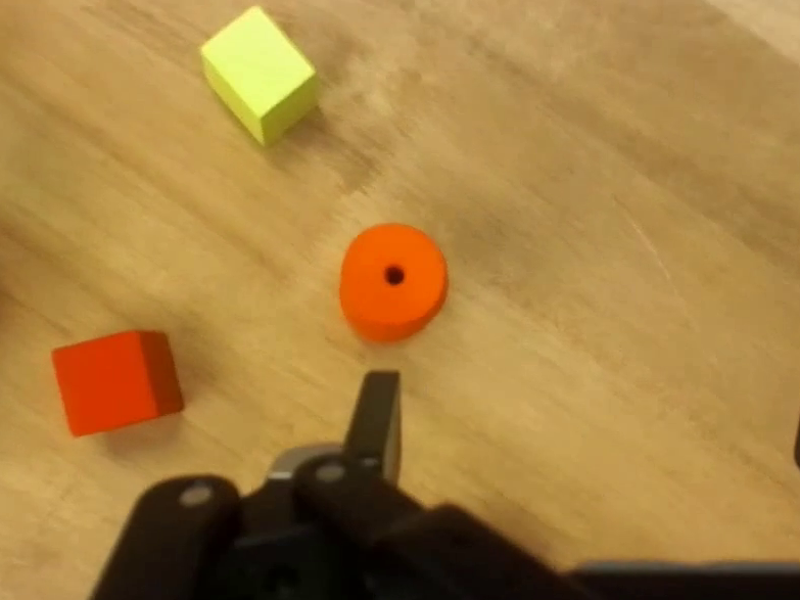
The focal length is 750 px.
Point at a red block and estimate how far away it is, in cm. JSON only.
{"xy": [116, 382], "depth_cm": 26.8}
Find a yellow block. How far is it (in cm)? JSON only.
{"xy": [262, 76], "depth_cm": 27.5}
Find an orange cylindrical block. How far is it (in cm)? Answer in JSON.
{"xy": [392, 282], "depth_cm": 26.7}
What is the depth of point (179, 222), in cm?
29.9
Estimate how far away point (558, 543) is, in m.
0.299
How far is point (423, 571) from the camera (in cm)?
8.6
